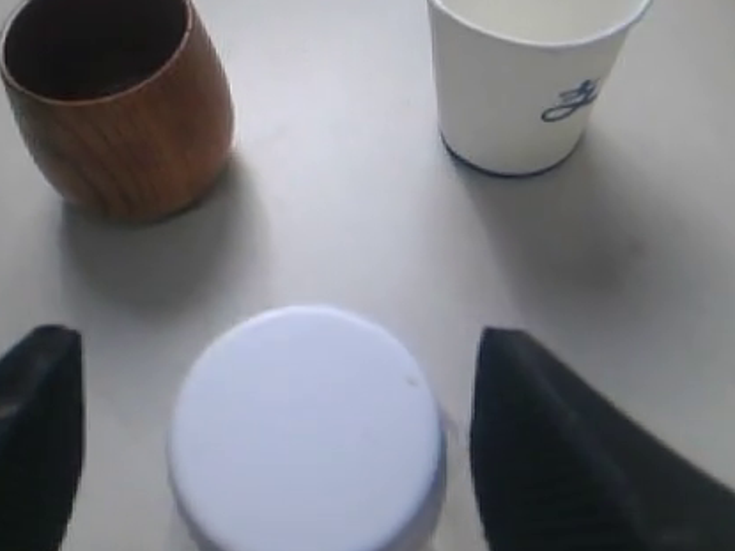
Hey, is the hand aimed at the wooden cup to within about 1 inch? no
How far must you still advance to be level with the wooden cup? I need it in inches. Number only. 9.1
